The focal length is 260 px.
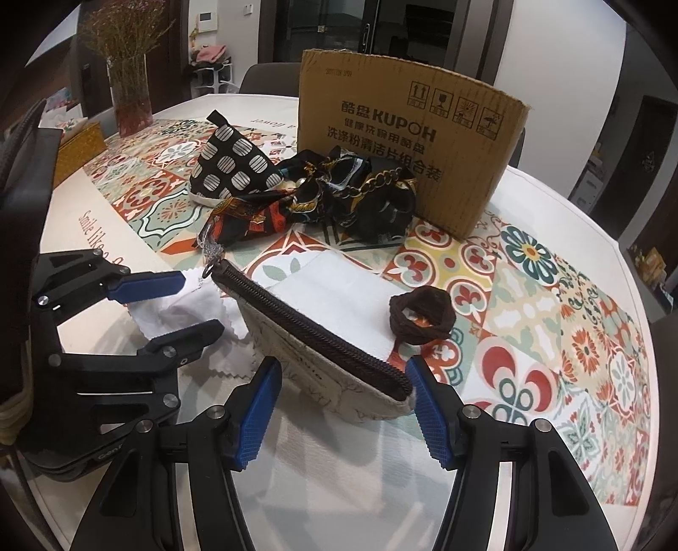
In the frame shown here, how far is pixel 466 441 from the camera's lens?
6.6cm

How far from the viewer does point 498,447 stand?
56 millimetres

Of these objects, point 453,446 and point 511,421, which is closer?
point 453,446

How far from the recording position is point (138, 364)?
3.37 inches

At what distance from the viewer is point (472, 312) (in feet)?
0.625

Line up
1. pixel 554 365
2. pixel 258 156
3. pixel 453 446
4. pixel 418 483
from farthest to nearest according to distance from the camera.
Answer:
pixel 258 156
pixel 554 365
pixel 418 483
pixel 453 446

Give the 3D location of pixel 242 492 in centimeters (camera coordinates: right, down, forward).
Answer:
(-5.4, 10.8, 10.3)

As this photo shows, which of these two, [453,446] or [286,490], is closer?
[453,446]

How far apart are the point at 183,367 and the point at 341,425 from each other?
0.105 metres

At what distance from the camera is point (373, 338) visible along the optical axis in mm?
167

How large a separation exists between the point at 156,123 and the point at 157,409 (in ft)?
2.671

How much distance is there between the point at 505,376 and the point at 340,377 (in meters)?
0.144

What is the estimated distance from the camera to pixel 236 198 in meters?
0.214

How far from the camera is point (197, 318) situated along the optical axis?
0.148 m

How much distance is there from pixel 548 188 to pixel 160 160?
0.772 metres

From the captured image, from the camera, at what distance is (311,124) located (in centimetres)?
25.4

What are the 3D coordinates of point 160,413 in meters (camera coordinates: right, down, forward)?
(-0.072, 0.048, 0.076)

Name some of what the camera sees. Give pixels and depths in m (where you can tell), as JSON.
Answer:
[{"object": "brown scrunchie", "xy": [422, 314], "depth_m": 0.179}, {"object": "cream pouch", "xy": [322, 373]}]
